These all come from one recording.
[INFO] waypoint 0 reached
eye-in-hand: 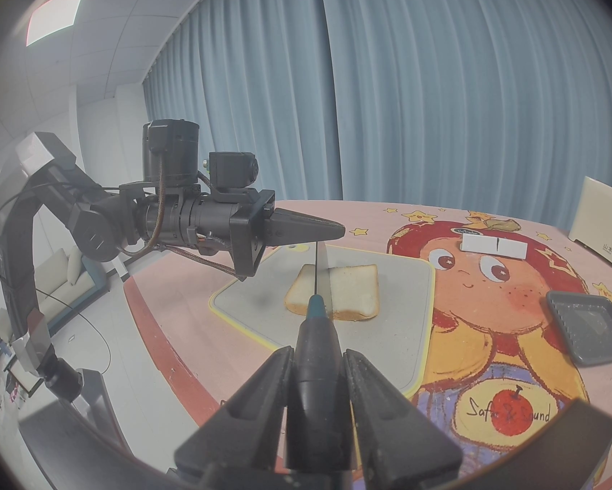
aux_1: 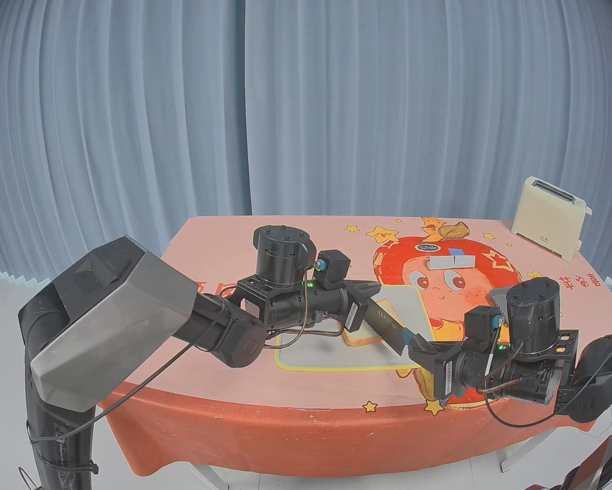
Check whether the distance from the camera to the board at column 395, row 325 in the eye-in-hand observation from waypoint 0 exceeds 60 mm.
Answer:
yes
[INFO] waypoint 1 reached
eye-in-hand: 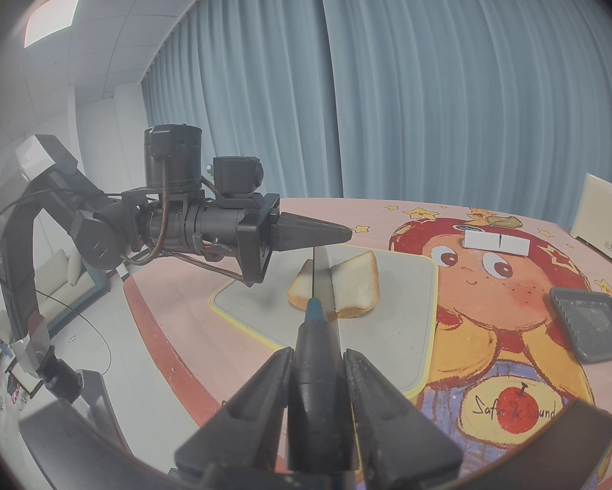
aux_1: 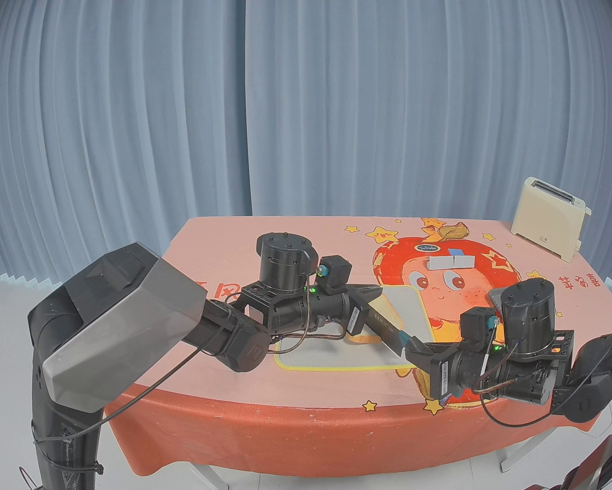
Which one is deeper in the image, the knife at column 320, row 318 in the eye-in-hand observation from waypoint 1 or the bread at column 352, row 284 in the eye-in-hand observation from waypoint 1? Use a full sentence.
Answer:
As for the bread at column 352, row 284 in the eye-in-hand observation from waypoint 1 and the knife at column 320, row 318 in the eye-in-hand observation from waypoint 1, the farther away is the bread.
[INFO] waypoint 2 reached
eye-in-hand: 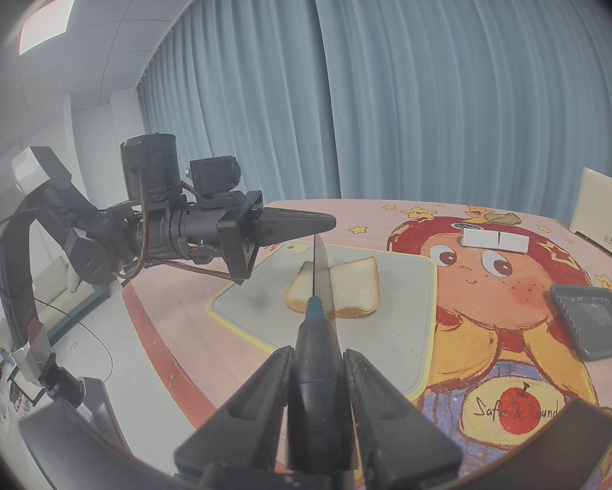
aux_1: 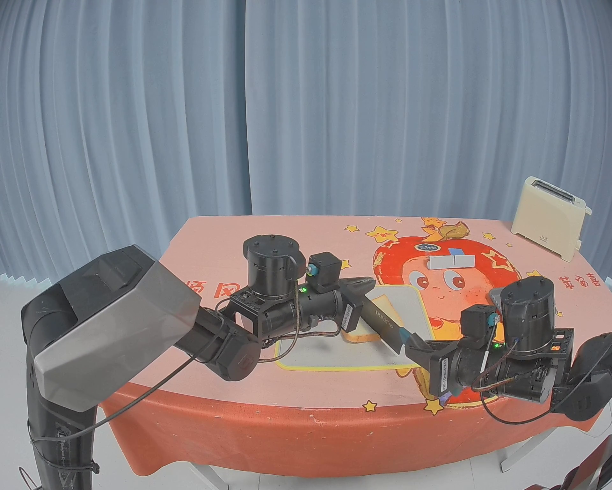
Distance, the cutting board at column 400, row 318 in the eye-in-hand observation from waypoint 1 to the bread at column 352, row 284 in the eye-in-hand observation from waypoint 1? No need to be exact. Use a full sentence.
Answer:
Between the cutting board at column 400, row 318 in the eye-in-hand observation from waypoint 1 and the bread at column 352, row 284 in the eye-in-hand observation from waypoint 1, the distance is 59 mm.
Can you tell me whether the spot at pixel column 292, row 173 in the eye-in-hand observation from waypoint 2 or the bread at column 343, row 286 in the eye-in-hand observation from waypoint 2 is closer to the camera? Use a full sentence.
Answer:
Of the spot at pixel column 292, row 173 in the eye-in-hand observation from waypoint 2 and the bread at column 343, row 286 in the eye-in-hand observation from waypoint 2, the lower depth value goes to the bread at column 343, row 286 in the eye-in-hand observation from waypoint 2.
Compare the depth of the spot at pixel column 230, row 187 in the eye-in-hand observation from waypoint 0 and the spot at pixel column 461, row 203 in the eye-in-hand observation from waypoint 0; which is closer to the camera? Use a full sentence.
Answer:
Weighing the spot at pixel column 230, row 187 in the eye-in-hand observation from waypoint 0 against the spot at pixel column 461, row 203 in the eye-in-hand observation from waypoint 0 for camera distance, the nearer is the spot at pixel column 230, row 187 in the eye-in-hand observation from waypoint 0.
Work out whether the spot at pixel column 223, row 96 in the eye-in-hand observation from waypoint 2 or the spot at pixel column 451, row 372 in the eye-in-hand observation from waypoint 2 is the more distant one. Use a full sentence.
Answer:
Out of the spot at pixel column 223, row 96 in the eye-in-hand observation from waypoint 2 and the spot at pixel column 451, row 372 in the eye-in-hand observation from waypoint 2, the one further from the camera is the spot at pixel column 223, row 96 in the eye-in-hand observation from waypoint 2.
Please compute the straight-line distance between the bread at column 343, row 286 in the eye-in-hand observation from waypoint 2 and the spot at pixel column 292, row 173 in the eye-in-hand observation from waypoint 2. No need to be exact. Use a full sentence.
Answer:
The bread at column 343, row 286 in the eye-in-hand observation from waypoint 2 and the spot at pixel column 292, row 173 in the eye-in-hand observation from waypoint 2 are 1166 mm apart.
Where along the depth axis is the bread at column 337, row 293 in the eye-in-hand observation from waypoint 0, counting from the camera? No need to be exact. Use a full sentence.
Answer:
Seen from the camera, the bread at column 337, row 293 in the eye-in-hand observation from waypoint 0 lies at a depth of 195 mm.
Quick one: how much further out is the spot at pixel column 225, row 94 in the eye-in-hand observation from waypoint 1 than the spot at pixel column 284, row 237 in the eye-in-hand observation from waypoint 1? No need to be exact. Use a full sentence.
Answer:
The depth of the spot at pixel column 225, row 94 in the eye-in-hand observation from waypoint 1 minus the depth of the spot at pixel column 284, row 237 in the eye-in-hand observation from waypoint 1 comes out to 1039 mm.
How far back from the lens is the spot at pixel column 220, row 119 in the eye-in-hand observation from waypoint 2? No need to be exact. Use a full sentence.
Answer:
The estimated depth of the spot at pixel column 220, row 119 in the eye-in-hand observation from waypoint 2 from the camera is 1326 mm.
